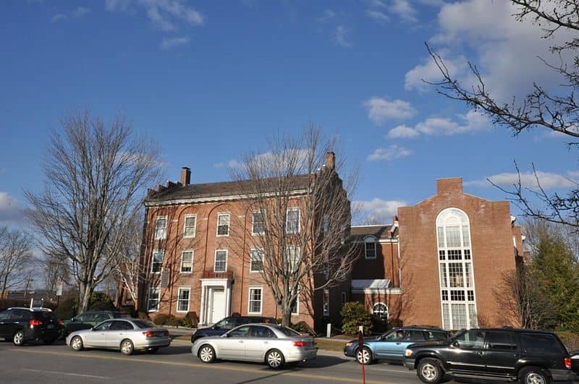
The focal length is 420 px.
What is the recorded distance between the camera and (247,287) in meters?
32.0

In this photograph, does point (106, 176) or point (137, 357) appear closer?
point (137, 357)

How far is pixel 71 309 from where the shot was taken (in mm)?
32656

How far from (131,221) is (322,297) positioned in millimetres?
15777

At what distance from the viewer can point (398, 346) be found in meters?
16.1

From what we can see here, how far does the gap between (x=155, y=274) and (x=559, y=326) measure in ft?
102

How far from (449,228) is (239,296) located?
18.1 meters

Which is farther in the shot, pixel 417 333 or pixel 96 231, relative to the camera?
pixel 96 231

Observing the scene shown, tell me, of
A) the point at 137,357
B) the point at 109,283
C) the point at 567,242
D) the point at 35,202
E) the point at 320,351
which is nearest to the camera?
the point at 137,357

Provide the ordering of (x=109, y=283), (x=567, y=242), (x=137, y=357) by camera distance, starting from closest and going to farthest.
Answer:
(x=137, y=357) < (x=567, y=242) < (x=109, y=283)

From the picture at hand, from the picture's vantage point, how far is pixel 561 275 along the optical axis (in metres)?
30.8

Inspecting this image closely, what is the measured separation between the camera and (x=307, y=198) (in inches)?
1009

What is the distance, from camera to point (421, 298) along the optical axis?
34125 mm

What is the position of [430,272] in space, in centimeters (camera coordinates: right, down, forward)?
(1159, 661, 3444)

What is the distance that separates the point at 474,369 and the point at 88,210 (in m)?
27.7

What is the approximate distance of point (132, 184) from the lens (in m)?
32.1

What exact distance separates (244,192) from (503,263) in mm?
20898

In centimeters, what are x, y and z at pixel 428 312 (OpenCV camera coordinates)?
(1119, 971, 3359)

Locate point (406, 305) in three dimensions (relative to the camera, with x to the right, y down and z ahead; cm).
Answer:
(963, 936, 3447)

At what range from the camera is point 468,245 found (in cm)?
3384

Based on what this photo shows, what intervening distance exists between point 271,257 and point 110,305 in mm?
16253

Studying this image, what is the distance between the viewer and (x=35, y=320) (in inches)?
723
